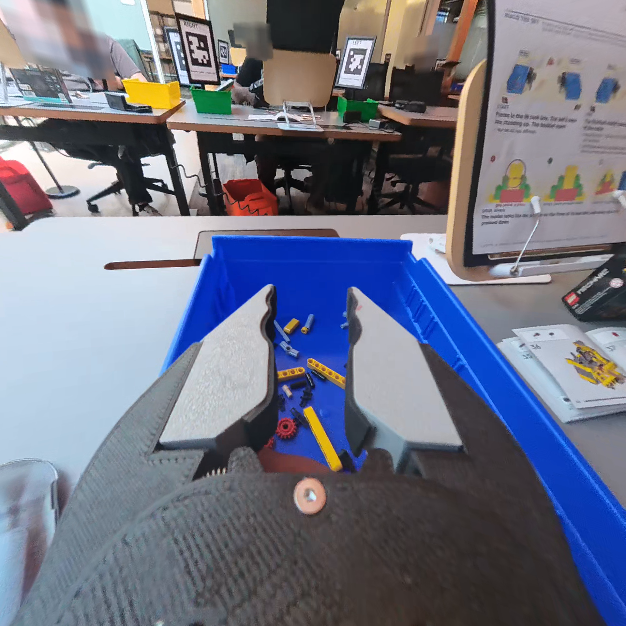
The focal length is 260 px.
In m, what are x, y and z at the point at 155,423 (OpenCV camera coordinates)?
(-0.040, 0.028, 0.067)

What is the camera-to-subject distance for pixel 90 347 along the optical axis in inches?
10.86

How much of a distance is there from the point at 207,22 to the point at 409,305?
7.782 ft

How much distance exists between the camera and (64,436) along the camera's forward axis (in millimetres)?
212

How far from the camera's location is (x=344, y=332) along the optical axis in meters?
0.32

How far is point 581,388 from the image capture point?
0.867 feet

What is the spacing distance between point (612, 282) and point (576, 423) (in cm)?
20.4

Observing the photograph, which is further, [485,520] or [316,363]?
[316,363]

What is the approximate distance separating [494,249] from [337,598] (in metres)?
0.37

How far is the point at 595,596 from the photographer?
11.8 centimetres

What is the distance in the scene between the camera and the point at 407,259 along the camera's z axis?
11.32 inches

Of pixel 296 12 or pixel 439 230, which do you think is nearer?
pixel 439 230

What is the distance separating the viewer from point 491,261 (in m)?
0.32

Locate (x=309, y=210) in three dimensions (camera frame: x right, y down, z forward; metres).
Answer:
(-0.026, -0.861, 2.199)

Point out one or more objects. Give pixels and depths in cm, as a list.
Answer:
- yellow holed beam (325, 372): 26.2 cm
- instruction sheet (548, 135): 30.1 cm
- blue bin (508, 389): 16.6 cm
- red gear (285, 428): 22.4 cm
- long yellow beam (321, 438): 21.5 cm

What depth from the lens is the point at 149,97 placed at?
4.347ft

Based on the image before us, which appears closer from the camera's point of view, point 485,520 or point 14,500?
point 485,520

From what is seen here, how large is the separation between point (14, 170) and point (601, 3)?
9.339ft
